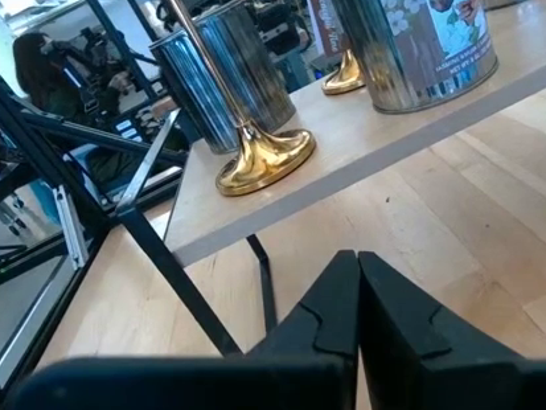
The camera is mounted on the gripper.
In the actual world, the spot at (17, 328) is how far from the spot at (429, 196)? 57.9 centimetres
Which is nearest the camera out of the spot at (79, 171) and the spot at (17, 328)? the spot at (17, 328)
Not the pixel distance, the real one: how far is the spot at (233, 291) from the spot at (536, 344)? 28.7 centimetres
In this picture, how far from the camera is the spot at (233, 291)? 45.0 centimetres
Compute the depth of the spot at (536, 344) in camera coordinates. 23.9 centimetres
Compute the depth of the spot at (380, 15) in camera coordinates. 20.5 centimetres
